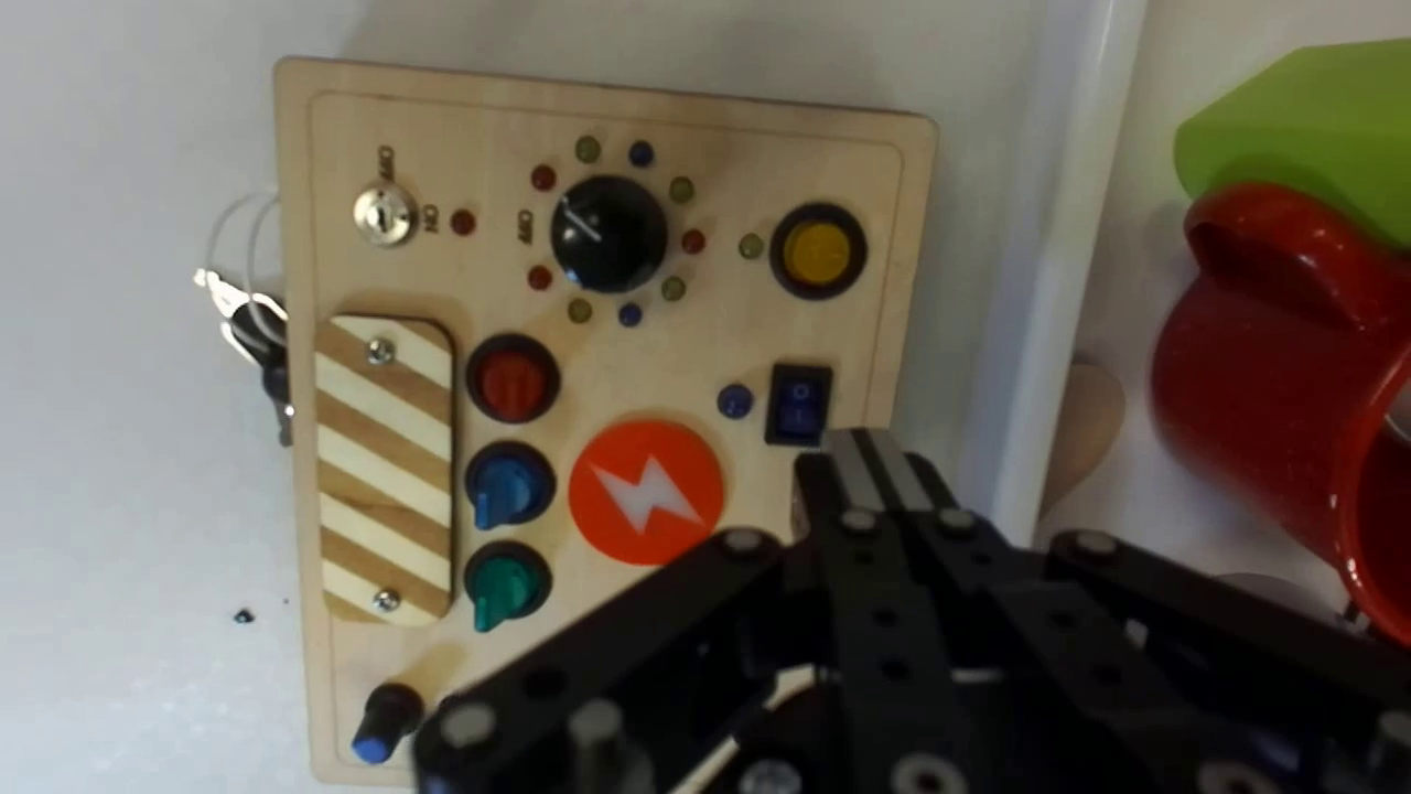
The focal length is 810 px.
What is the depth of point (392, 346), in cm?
19.1
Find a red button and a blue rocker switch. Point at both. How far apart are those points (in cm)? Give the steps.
Red button: at (515, 381), depth ≈ 19.5 cm
Blue rocker switch: at (798, 405), depth ≈ 20.1 cm
Gap across the image ≈ 6.9 cm
Depth gap = 20.1 − 19.5 = 0.6 cm
Straight-line distance = √(gap across the image² + depth gap²) = √(6.9² + 0.6²) = 6.9 cm
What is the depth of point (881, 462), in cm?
15.4
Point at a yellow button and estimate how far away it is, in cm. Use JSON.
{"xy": [816, 254], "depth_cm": 19.0}
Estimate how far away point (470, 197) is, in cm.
18.5
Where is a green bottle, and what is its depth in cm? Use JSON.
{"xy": [1312, 142], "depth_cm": 17.0}
